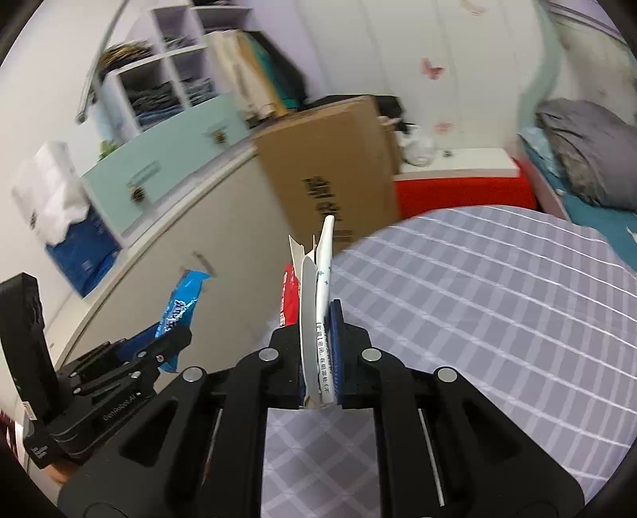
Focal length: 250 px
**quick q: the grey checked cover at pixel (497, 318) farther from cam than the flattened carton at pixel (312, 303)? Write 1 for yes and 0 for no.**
1

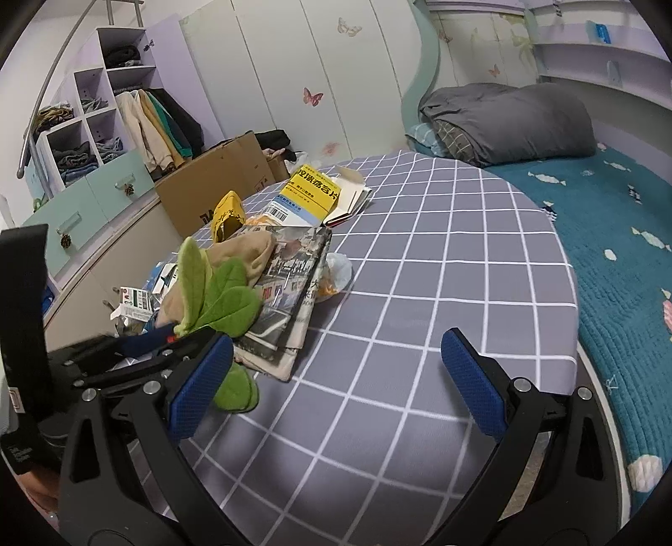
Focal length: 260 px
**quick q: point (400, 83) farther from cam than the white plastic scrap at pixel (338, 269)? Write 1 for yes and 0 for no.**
1

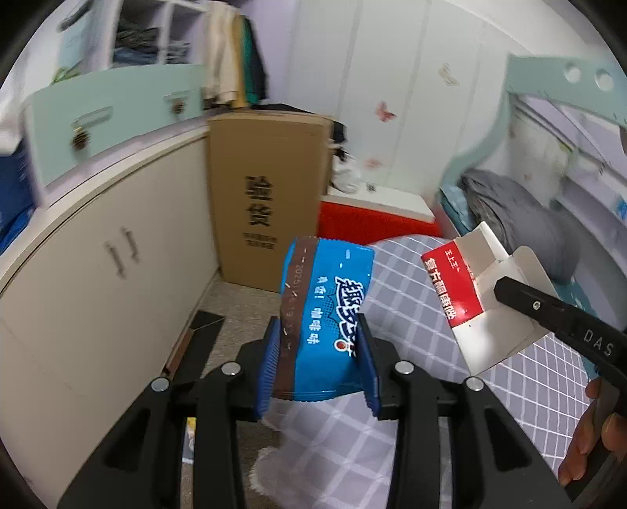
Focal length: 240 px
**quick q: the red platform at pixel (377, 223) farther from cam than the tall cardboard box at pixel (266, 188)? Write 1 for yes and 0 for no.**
1

